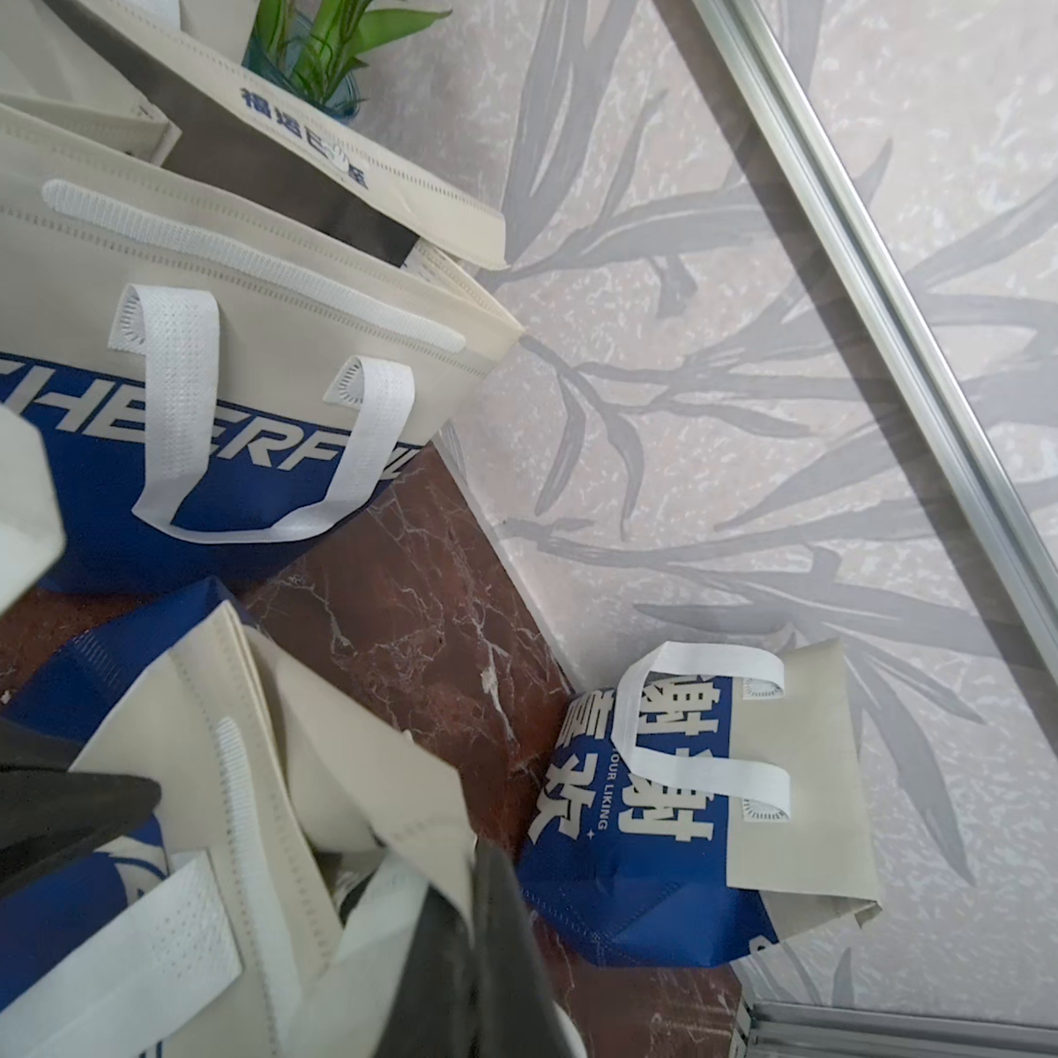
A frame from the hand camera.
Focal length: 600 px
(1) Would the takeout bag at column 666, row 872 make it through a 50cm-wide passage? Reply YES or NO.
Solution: YES.
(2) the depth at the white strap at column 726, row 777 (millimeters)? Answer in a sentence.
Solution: From the viewpoint of this photo, the white strap at column 726, row 777 is 402mm away.
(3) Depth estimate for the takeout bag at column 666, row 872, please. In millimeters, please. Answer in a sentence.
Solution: Along the camera's viewing axis, the takeout bag at column 666, row 872 is 396mm out.
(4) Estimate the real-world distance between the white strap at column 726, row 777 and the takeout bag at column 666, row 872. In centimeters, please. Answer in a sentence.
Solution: The straight-line distance between the white strap at column 726, row 777 and the takeout bag at column 666, row 872 is 7.1cm.
